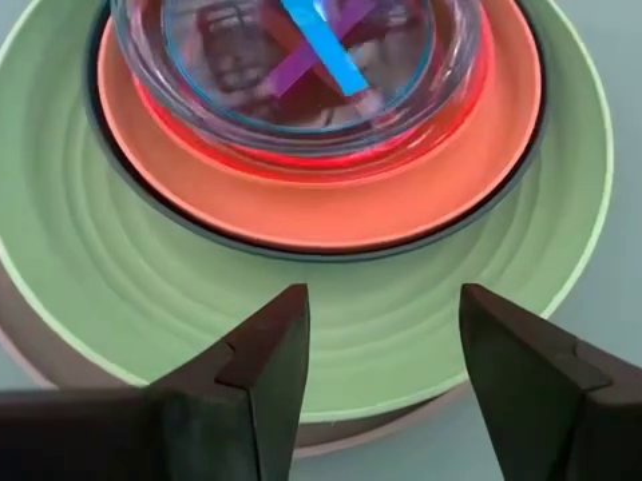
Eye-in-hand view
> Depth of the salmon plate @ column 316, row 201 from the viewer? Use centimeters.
Close to 16.8 cm.
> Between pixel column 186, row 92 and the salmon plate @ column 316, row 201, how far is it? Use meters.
~0.069 m
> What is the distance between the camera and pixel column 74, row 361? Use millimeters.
169 mm or so.
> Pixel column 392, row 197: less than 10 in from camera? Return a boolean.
True
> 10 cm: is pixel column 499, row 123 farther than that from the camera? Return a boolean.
True
